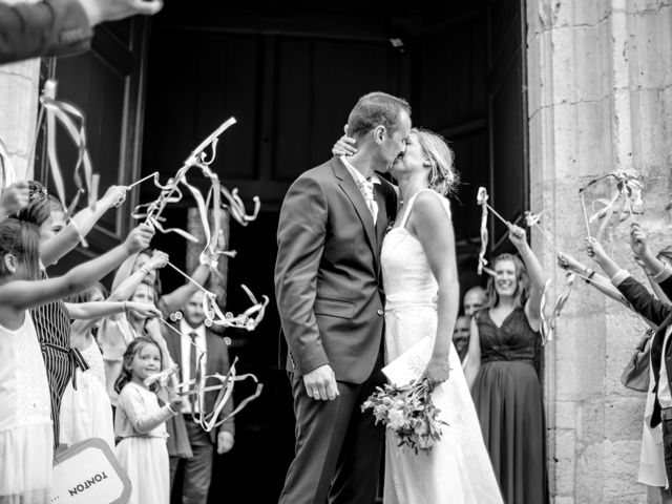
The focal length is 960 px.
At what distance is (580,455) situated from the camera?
5.53m

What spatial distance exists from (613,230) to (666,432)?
1.38 meters

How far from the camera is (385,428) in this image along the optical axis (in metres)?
3.96

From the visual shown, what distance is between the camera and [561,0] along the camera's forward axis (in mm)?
5969

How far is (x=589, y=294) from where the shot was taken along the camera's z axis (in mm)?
5660

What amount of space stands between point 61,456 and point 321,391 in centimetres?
108

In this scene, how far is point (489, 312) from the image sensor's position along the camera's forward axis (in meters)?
6.42

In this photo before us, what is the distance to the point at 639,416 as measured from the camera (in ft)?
17.7

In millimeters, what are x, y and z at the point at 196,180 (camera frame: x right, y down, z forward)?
(-1392, -720, 9633)

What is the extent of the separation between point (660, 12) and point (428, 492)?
3434mm

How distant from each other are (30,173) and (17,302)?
7.87 ft

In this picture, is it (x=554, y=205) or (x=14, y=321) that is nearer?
(x=14, y=321)

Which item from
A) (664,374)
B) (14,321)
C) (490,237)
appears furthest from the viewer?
(490,237)

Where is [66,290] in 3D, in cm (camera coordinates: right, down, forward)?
(-88, 12, 313)

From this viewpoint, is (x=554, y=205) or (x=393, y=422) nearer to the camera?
(x=393, y=422)

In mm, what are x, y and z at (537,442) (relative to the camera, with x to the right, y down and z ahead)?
(1209, 1145, 5785)

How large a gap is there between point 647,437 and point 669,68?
85.1 inches

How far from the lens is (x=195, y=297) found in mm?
7230

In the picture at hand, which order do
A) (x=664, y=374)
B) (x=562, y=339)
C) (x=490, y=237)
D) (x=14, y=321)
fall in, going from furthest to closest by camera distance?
1. (x=490, y=237)
2. (x=562, y=339)
3. (x=664, y=374)
4. (x=14, y=321)

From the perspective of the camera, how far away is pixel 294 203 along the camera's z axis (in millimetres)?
3900

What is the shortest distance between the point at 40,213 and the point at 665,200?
11.7ft

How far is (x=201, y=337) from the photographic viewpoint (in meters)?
7.06
